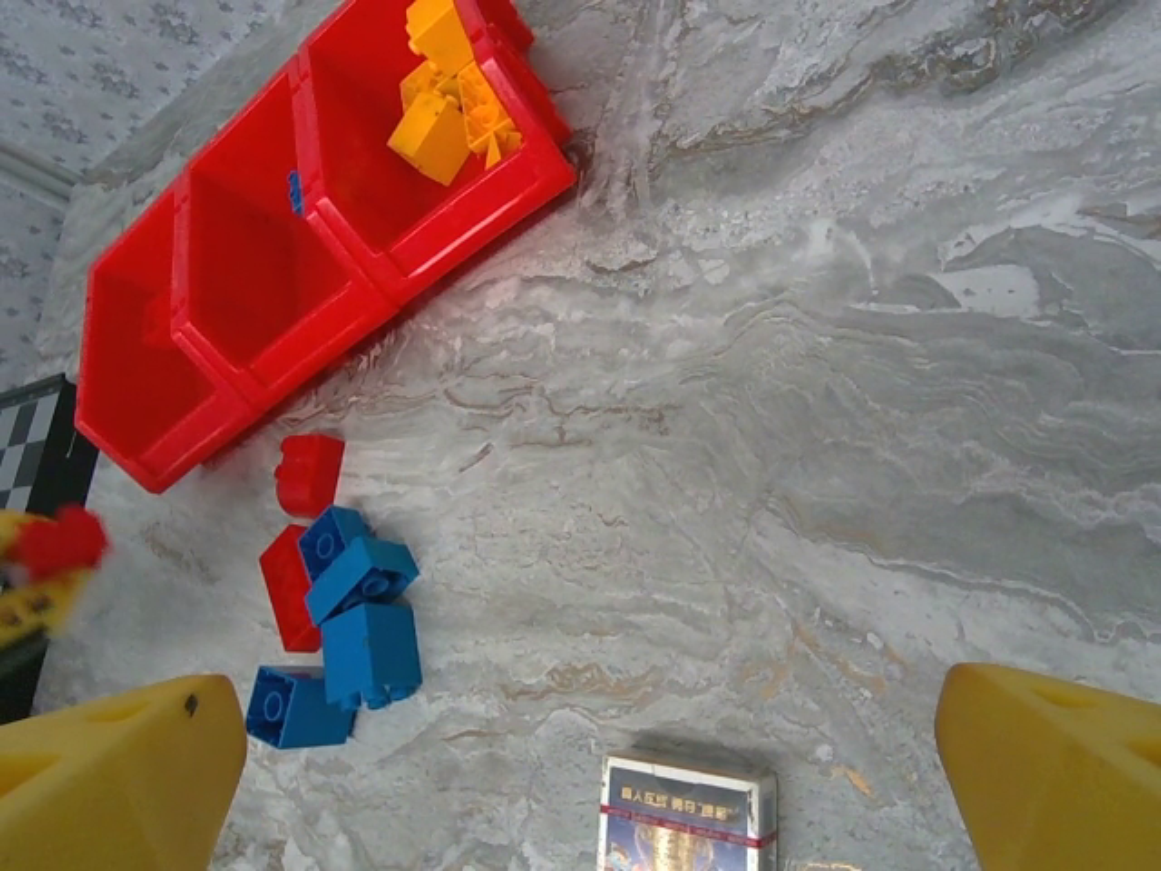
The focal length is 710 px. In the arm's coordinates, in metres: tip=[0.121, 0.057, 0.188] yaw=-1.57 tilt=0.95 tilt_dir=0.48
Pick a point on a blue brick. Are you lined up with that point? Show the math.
Blue brick: pixel (372, 570)
Where the gripper would land if lowered vertically: (885, 699)
Offset right in the image ≈ -0.223 m
Offset up in the image ≈ 0.064 m
Image right, in the arm's axes = (cos(yaw), sin(yaw)) = (cos(-1.57), sin(-1.57)) = (0.001, -1.000)
Image up, in the arm's axes = (-sin(yaw), cos(yaw)) = (1.000, 0.001)
Move = offset right × image right + offset up × image up = -0.223 × (0.001, -1.000) + 0.064 × (1.000, 0.001) = (0.064, 0.223) m
Target = tip + move = (0.121, 0.057) + (0.064, 0.223) = (0.185, 0.280) m
Distance to move = √(0.064² + 0.223²) = 0.232 m
Lined up (within 0.02 m)? 0.232 ≥ 0.02, so no
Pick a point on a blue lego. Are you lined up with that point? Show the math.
Blue lego: pixel (369, 643)
Where the gripper would land if lowered vertically: (885, 699)
Offset right in the image ≈ -0.214 m
Offset up in the image ≈ 0.028 m
Image right, in the arm's axes = (cos(yaw), sin(yaw)) = (cos(-1.57), sin(-1.57)) = (0.001, -1.000)
Image up, in the arm's axes = (-sin(yaw), cos(yaw)) = (1.000, 0.001)
Move = offset right × image right + offset up × image up = -0.214 × (0.001, -1.000) + 0.028 × (1.000, 0.001) = (0.028, 0.214) m
Target = tip + move = (0.121, 0.057) + (0.028, 0.214) = (0.149, 0.271) m
Distance to move = √(0.028² + 0.214²) = 0.216 m
Lined up (within 0.02 m)? 0.216 ≥ 0.02, so no
